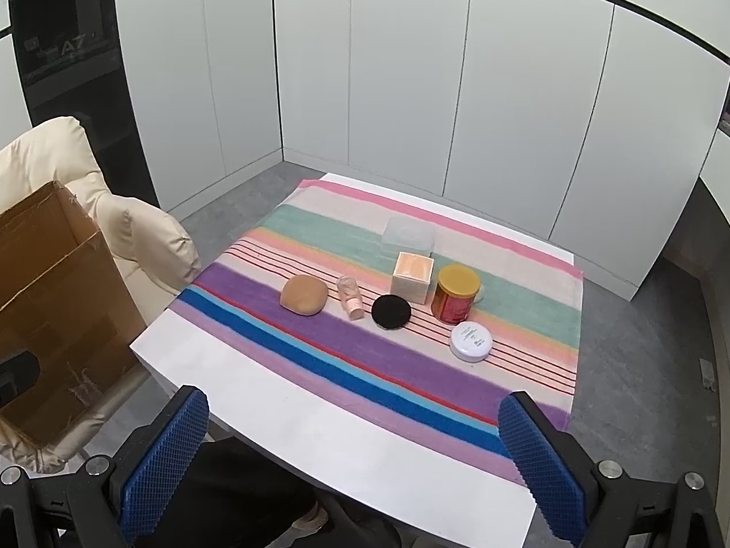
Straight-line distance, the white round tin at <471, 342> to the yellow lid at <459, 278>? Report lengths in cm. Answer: ~8.4 centimeters.
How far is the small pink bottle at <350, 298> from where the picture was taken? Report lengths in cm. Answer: ~48.7 centimeters.
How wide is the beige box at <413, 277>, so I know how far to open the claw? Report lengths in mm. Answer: ~51 millimeters.
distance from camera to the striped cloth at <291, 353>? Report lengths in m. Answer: ~0.431 meters.
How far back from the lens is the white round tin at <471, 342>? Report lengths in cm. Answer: ~42.5 centimeters.
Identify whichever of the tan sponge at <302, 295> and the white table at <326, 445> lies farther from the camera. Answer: The tan sponge.
